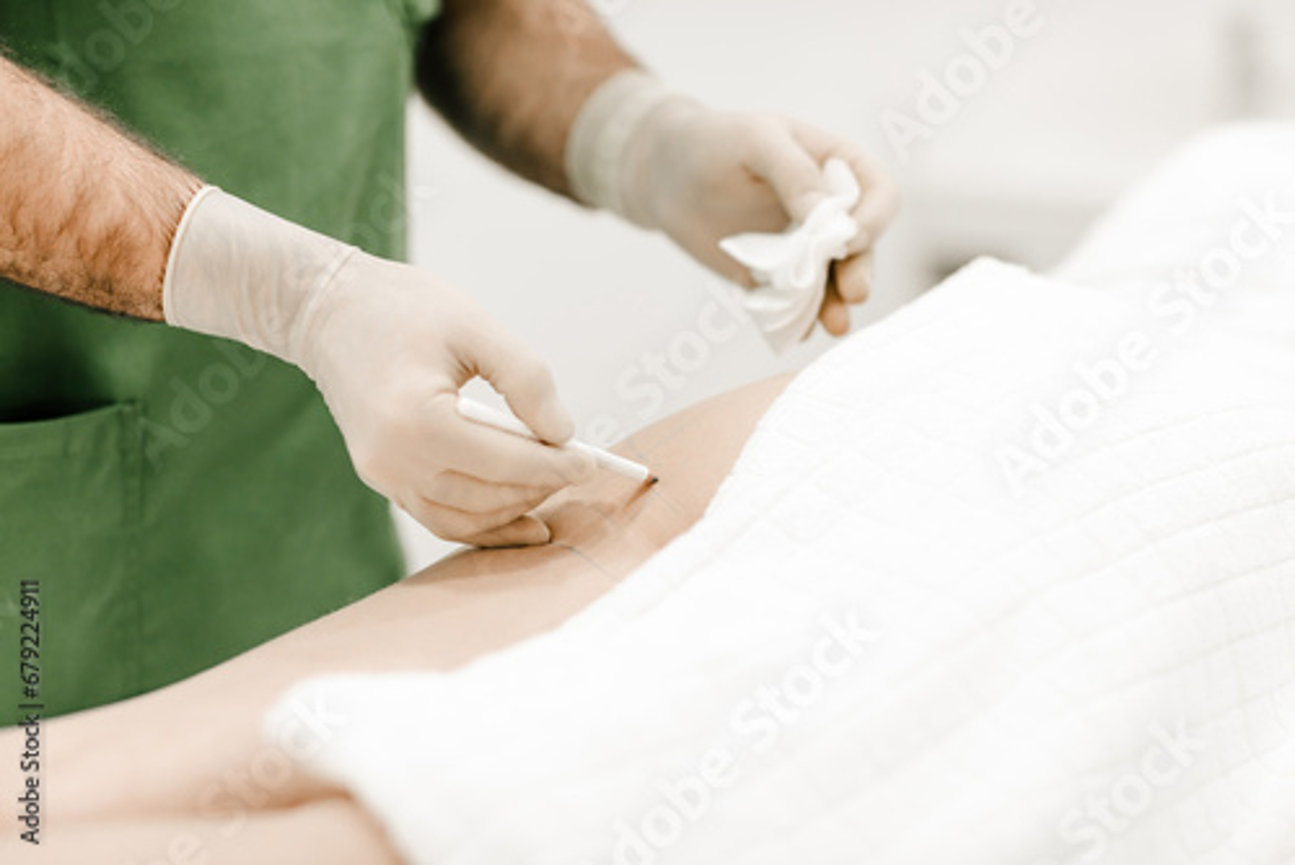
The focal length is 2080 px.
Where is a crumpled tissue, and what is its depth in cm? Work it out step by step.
Location: (796, 262)
Edge pixels: (760, 327), (848, 167)
Size in the image = √((848 - 760)² + (327 - 167)²) = 183 px
Physical size ≈ 9.7 cm
Depth = focal length × physical size / size in the image = 2080 × 9.7 / 183 = 110.3 cm
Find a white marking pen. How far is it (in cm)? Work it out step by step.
Location: (573, 444)
Edge pixels: (459, 405), (656, 480)
Size in the image = √((656 - 459)² + (480 - 405)²) = 211 px
Physical size ≈ 9.2 cm
Depth = focal length × physical size / size in the image = 2080 × 9.2 / 211 = 90.7 cm
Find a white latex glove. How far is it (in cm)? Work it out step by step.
Location: (382, 363)
Edge pixels: (185, 218), (552, 493)
Size in the image = √((552 - 185)² + (493 - 218)²) = 459 px
Physical size ≈ 20.5 cm
Depth = focal length × physical size / size in the image = 2080 × 20.5 / 459 = 92.9 cm
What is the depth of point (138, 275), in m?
0.930
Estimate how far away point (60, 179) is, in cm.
89.8
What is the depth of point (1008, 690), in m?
0.790
